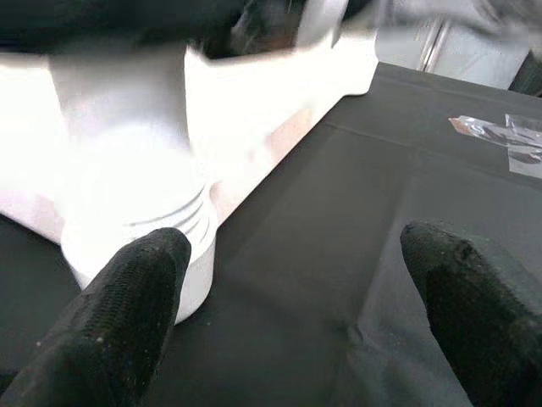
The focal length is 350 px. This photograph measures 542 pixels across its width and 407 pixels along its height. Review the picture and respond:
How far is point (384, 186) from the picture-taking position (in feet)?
0.877

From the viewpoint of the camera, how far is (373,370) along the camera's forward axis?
0.490 ft

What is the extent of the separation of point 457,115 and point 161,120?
15.90 inches

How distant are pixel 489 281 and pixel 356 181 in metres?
0.209

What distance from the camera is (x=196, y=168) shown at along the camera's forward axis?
0.124m

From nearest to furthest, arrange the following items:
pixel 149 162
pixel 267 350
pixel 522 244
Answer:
pixel 149 162
pixel 267 350
pixel 522 244

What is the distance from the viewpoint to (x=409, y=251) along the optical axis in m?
0.095

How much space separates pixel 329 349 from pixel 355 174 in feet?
0.522

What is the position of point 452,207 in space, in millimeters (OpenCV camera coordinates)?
(135, 3, 257)

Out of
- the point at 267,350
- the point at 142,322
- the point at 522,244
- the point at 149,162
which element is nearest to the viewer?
the point at 142,322

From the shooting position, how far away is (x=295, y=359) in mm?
150

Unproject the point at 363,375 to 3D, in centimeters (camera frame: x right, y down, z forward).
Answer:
(3.9, 7.4, 14.7)

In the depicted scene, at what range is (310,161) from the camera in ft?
0.955

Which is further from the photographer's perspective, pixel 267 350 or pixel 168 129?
pixel 267 350

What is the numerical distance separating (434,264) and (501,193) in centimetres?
24.5

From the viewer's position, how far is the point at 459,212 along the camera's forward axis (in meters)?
0.254

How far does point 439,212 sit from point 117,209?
223 mm

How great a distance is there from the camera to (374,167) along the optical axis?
0.290 m

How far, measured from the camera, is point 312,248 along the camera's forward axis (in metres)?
0.206

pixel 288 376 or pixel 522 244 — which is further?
pixel 522 244

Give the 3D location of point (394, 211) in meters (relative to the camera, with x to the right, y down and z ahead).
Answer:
(0.086, 0.006, 0.244)

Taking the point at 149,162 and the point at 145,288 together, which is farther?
the point at 149,162
